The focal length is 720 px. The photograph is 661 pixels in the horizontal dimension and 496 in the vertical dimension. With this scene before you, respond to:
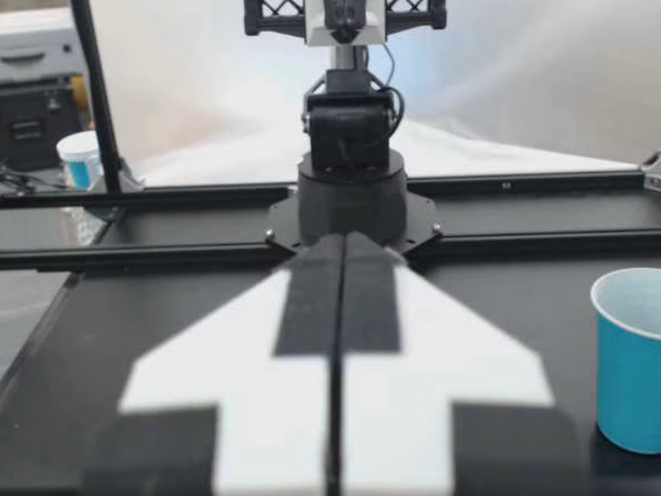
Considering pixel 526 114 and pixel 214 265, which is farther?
pixel 526 114

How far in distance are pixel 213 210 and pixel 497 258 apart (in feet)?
1.25

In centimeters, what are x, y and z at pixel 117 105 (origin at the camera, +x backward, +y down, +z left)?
(-94.4, -18.8, 28.0)

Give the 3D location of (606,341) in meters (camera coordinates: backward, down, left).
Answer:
(-0.521, 0.068, -0.202)

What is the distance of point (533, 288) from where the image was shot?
759mm

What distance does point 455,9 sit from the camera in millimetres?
943

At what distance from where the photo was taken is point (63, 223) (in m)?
0.94

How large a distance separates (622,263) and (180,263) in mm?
503

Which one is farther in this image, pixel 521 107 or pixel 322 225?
pixel 521 107

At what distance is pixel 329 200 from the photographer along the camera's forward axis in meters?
0.78

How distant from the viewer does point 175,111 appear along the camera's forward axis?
3.160 feet

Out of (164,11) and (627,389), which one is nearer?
(627,389)

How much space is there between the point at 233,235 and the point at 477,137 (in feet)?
1.27

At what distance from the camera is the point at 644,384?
0.51m

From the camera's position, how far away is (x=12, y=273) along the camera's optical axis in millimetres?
816

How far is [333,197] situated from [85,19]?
381 millimetres

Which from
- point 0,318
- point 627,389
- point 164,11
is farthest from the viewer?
point 164,11

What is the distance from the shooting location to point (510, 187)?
99.9 cm

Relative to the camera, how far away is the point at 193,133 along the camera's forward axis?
0.98 meters

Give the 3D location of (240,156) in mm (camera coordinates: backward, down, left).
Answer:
(-1005, -128, 127)

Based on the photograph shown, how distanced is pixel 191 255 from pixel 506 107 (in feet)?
1.61

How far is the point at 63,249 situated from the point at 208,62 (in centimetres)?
30.5

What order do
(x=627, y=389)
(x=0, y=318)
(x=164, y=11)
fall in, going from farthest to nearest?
(x=164, y=11)
(x=0, y=318)
(x=627, y=389)
